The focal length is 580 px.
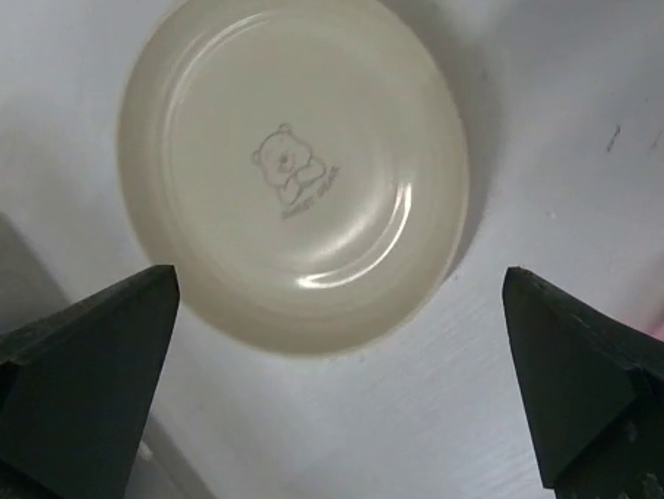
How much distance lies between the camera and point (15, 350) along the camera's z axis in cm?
9.3

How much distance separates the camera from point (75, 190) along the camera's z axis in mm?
379

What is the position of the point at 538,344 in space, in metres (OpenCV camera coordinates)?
(0.044, 0.020, 0.120)

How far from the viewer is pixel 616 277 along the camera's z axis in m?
0.263

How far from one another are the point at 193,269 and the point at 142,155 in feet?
0.238

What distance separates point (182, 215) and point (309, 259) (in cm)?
8.1

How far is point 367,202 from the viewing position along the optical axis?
0.301 m

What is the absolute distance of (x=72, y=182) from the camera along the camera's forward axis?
37.8 cm

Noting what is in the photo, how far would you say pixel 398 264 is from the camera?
30.4 cm

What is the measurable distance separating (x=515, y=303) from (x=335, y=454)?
0.246 meters

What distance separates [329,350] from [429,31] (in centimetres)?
17.4

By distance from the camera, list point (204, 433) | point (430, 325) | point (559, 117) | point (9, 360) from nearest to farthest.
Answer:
point (9, 360), point (559, 117), point (430, 325), point (204, 433)

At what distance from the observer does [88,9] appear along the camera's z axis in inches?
13.23

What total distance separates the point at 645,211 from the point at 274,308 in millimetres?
201

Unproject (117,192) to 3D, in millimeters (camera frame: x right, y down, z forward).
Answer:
(-134, -36, 365)

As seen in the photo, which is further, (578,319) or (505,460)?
(505,460)

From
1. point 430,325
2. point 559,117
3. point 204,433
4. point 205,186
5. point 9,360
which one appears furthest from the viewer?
point 204,433

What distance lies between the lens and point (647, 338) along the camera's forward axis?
0.095 meters

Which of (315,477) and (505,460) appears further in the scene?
(315,477)

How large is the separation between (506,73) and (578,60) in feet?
0.103

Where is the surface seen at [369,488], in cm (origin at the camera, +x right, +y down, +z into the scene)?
(2.3, 14.2, 35.2)

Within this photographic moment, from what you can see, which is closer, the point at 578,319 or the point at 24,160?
the point at 578,319

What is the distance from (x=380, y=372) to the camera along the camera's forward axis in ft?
1.072
